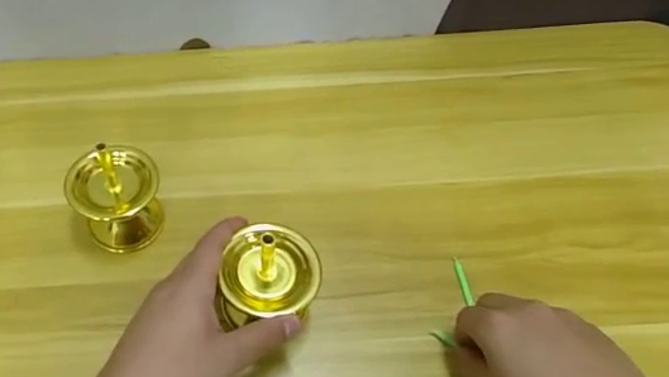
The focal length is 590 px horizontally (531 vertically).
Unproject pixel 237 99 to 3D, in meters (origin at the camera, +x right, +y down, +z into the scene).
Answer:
(-0.095, -0.097, 0.586)

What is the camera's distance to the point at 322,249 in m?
0.514

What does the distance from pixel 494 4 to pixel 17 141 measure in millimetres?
537

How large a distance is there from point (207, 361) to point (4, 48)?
42.9 cm

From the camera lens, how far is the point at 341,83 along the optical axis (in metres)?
0.612

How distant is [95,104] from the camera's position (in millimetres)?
553

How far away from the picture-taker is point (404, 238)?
0.532m

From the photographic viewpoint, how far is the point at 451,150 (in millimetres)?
591

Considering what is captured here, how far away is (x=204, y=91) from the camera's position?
0.583 meters

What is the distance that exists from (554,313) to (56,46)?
50.7 cm

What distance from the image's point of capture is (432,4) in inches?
24.94

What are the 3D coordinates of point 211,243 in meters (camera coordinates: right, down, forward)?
(-0.082, 0.041, 0.402)

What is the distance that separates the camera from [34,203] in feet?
1.627

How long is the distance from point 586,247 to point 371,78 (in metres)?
0.244

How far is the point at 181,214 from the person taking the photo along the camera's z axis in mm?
514

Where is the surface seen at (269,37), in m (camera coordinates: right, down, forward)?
(-0.068, -0.180, 0.632)
